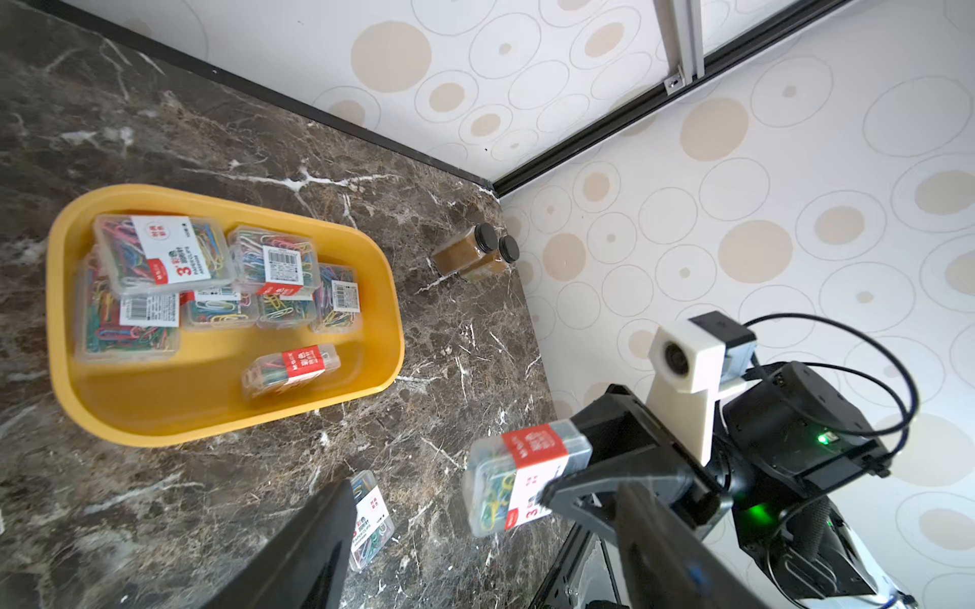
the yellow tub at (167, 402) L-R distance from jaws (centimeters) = 24 left
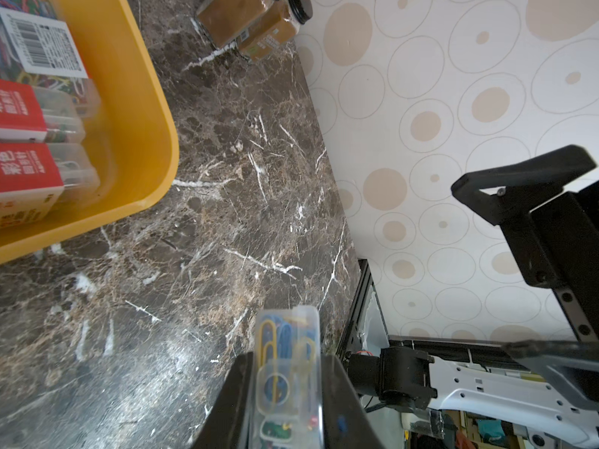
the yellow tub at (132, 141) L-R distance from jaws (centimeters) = 11 left
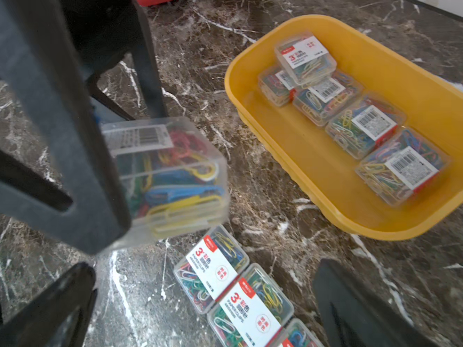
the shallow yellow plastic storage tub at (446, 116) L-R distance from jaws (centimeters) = 23 right
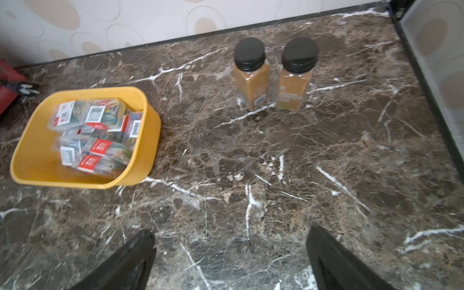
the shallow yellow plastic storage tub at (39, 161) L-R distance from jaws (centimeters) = 37 left
